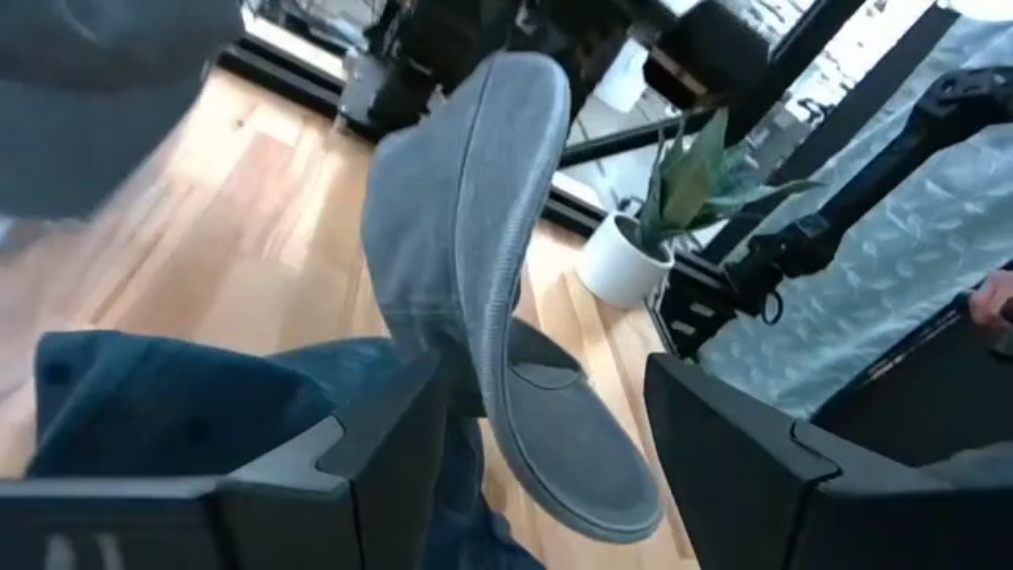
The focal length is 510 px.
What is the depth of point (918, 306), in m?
1.866
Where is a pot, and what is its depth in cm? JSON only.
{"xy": [621, 274], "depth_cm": 59.4}
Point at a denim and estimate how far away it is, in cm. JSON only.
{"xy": [163, 406], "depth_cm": 21.0}
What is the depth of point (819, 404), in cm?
211.6
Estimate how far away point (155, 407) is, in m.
0.209
